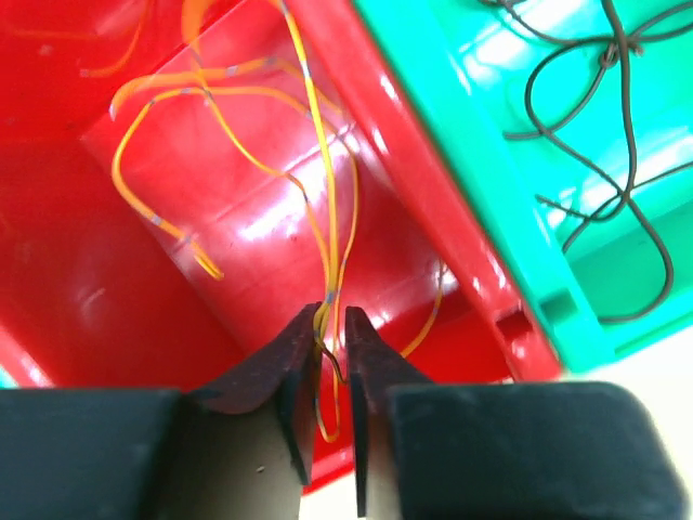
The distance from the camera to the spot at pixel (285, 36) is 15 centimeters.
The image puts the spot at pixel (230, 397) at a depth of 7 centimeters.
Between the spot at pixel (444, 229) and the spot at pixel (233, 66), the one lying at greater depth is the spot at pixel (233, 66).
